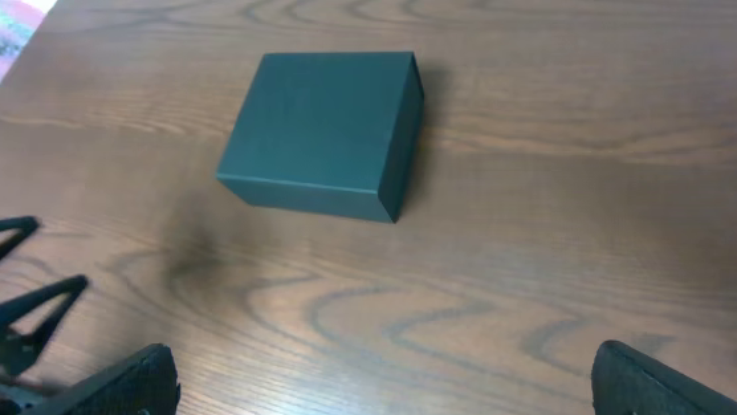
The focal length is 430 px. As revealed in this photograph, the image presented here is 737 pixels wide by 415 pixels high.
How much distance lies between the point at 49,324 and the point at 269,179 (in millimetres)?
234

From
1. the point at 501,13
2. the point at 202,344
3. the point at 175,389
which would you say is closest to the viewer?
the point at 175,389

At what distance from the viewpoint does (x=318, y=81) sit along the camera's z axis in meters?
0.513

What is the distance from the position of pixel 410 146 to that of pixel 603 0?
1.068 feet

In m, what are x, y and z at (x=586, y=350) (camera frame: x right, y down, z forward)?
(0.203, 0.134, 0.392)

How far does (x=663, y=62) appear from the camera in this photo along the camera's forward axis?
1.627ft

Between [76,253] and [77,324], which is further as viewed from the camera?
[76,253]

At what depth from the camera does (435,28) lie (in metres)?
0.617

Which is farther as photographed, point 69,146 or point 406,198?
point 69,146

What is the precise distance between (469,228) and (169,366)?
41.1 cm

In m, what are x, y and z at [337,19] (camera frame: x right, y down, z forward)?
(-0.049, -0.295, 0.682)

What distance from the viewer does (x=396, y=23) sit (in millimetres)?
642

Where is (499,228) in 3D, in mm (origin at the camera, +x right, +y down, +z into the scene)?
(142, 23, 465)

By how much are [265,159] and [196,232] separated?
168mm

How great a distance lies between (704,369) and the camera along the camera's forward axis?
360mm

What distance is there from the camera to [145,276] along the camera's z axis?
0.569 m

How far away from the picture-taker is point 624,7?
54.4cm

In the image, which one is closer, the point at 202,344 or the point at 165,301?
the point at 202,344

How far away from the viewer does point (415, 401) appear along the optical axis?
41.4 cm

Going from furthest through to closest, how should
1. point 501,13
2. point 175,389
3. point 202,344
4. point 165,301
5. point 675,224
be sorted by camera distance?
point 501,13, point 165,301, point 202,344, point 675,224, point 175,389

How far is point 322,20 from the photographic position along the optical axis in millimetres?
689

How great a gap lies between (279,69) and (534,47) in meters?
0.330

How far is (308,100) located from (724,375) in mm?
485
